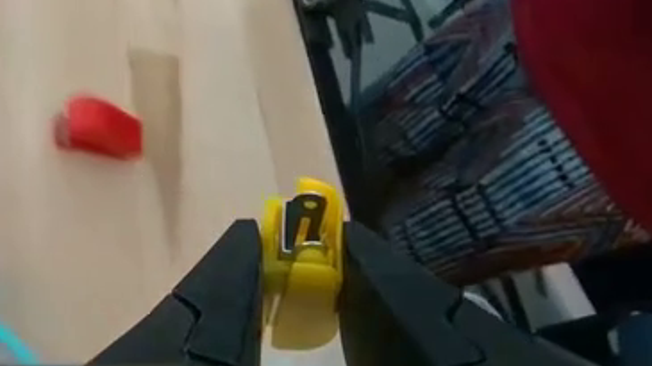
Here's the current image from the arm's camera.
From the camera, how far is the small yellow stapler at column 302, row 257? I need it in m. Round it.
0.09 meters.

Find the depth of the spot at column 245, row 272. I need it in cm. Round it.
8 centimeters.

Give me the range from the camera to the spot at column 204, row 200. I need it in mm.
292 millimeters.

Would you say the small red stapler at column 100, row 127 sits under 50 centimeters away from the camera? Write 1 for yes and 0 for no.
1

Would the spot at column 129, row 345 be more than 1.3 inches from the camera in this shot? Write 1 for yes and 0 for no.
1

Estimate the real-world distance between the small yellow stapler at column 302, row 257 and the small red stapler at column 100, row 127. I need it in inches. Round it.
7 inches.

